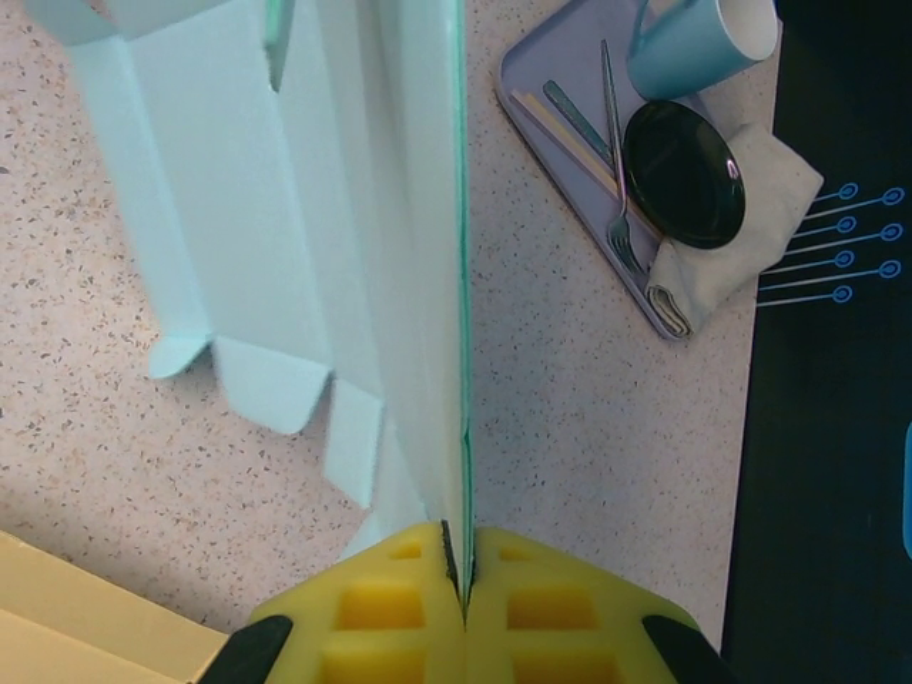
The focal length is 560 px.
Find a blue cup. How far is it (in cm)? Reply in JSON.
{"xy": [698, 40], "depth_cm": 45.2}
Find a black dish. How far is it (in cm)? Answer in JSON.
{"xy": [684, 171], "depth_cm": 52.9}
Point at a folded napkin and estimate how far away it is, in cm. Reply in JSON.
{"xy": [771, 183], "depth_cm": 56.0}
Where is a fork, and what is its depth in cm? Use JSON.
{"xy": [619, 228], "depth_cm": 49.8}
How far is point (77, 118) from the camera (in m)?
0.302
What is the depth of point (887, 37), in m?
0.570
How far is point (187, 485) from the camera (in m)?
0.318
